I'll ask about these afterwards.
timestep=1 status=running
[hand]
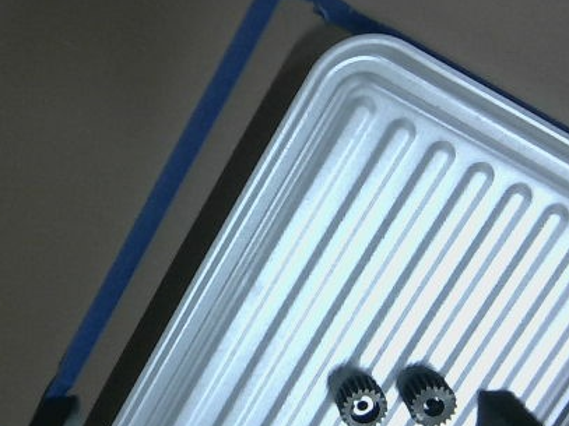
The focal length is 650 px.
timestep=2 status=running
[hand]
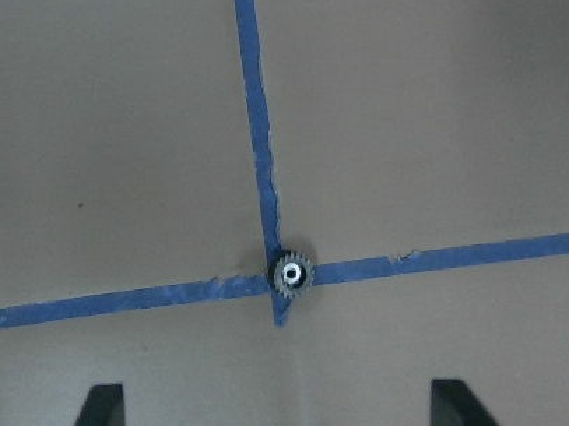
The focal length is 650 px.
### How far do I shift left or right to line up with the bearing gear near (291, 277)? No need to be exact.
right by 20 millimeters

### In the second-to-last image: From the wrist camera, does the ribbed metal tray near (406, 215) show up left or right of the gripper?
right

